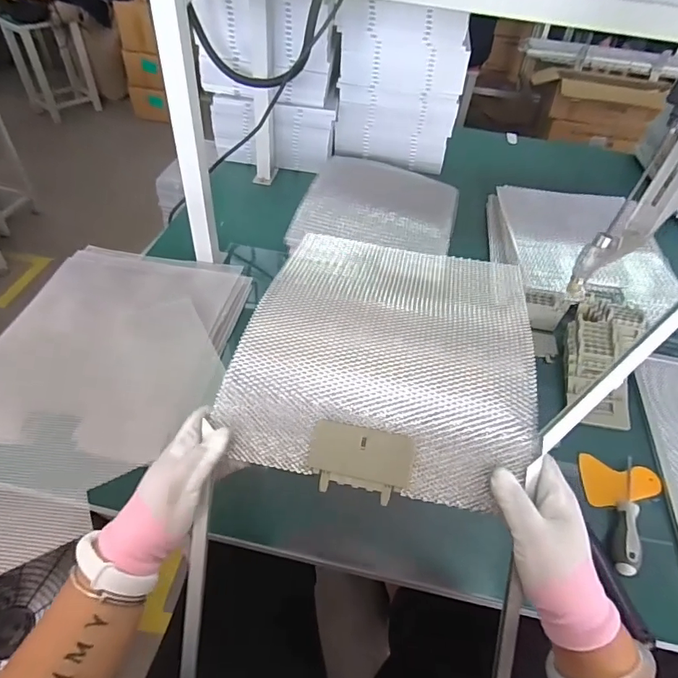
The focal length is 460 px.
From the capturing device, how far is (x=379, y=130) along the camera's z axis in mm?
1023

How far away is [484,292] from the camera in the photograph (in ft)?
1.65

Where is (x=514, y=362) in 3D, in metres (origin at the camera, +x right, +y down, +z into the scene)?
(0.164, 0.022, 0.428)

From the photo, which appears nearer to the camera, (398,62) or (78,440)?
(78,440)

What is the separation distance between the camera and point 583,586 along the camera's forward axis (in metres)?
0.34

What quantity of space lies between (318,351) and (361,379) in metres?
0.05

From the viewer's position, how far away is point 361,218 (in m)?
0.85

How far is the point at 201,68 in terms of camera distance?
0.91m

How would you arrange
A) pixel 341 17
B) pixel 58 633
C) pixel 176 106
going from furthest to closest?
pixel 341 17 → pixel 176 106 → pixel 58 633

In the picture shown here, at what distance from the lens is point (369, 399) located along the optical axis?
40.7 cm

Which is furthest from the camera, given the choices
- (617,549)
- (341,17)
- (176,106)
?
(341,17)

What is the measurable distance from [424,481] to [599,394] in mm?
157

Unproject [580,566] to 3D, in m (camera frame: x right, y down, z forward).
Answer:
(0.182, 0.172, 0.348)

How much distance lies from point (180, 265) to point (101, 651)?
0.56m

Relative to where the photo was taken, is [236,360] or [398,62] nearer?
[236,360]

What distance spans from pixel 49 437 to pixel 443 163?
928 millimetres

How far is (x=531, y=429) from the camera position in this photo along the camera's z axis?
38.7 cm

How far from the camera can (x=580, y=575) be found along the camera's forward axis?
346mm

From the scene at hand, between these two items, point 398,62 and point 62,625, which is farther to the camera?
point 398,62

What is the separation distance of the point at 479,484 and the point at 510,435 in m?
0.05

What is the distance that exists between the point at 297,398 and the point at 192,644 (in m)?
0.23

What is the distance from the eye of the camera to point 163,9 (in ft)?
1.72

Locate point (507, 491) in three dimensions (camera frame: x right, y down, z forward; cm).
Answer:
(13.2, 11.9, 36.1)
